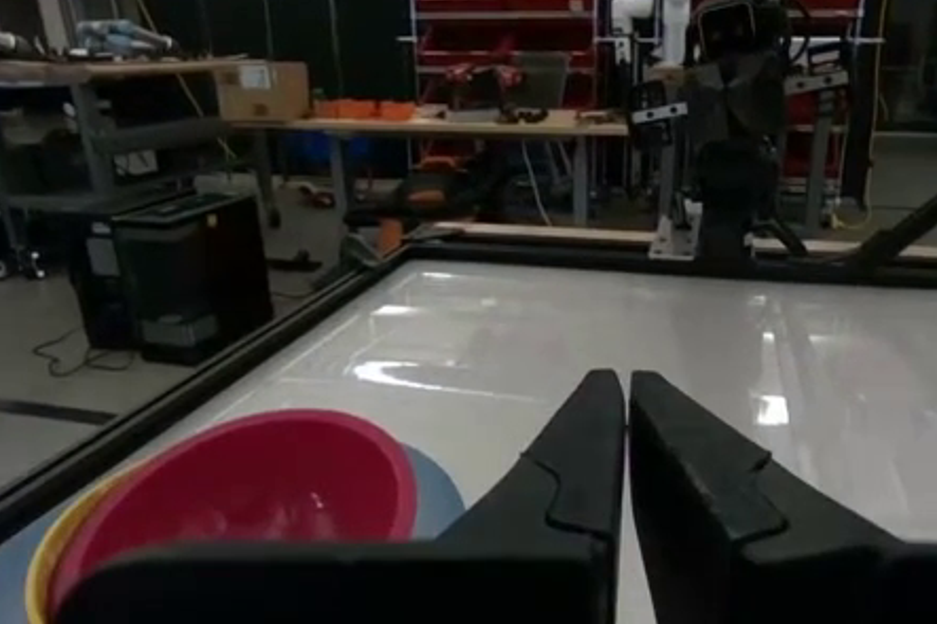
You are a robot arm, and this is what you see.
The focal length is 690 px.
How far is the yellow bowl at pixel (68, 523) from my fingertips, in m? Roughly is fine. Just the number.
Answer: 0.24
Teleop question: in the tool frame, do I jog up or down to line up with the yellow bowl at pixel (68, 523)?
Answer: down
